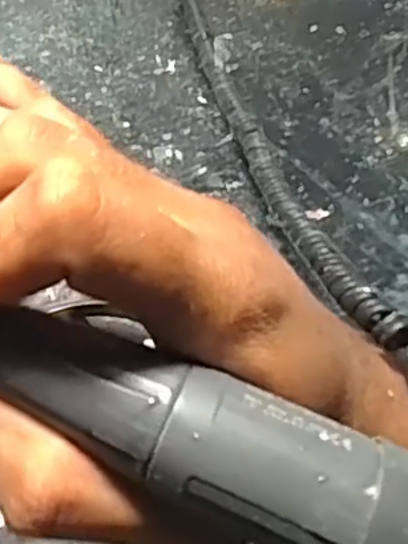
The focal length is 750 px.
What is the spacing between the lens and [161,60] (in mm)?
388

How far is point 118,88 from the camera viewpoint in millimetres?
372

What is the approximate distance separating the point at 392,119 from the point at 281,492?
27.7 centimetres

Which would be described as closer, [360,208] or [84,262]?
[84,262]

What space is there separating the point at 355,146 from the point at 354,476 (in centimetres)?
24.8

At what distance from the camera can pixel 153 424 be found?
0.148m

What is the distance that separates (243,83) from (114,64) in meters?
0.068

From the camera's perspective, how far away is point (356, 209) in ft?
1.132

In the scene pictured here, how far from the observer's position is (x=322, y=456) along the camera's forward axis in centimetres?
14.8

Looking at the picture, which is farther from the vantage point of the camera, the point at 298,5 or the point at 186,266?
the point at 298,5

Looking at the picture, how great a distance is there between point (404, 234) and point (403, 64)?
0.404 ft

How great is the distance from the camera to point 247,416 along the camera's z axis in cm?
15.0

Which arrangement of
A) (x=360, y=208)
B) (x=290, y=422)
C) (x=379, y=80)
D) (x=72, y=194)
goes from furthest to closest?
(x=379, y=80)
(x=360, y=208)
(x=290, y=422)
(x=72, y=194)

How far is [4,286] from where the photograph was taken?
5.48 inches

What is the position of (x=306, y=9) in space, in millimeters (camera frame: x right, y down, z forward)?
(61, -154, 434)

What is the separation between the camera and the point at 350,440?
5.95 inches

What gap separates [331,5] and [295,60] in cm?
6.3

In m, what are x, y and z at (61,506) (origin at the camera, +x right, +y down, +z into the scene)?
(-0.028, 0.044, 0.151)

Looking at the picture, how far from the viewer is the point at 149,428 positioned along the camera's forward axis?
0.148 metres

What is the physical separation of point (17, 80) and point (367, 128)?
0.220 metres

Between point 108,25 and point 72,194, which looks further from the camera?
point 108,25

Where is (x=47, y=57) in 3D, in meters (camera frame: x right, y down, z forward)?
(-0.082, -0.111, 0.380)

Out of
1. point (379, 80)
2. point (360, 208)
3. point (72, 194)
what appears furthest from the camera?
point (379, 80)
